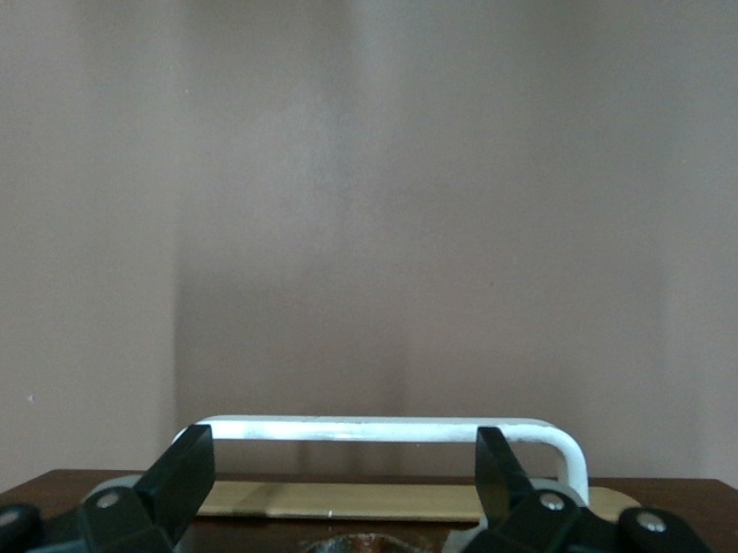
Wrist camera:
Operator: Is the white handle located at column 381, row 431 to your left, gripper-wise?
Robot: No.
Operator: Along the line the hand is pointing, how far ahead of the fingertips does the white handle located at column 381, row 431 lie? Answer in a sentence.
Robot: For the fingertips to be even with the white handle located at column 381, row 431, the arm must advance 0.8cm.
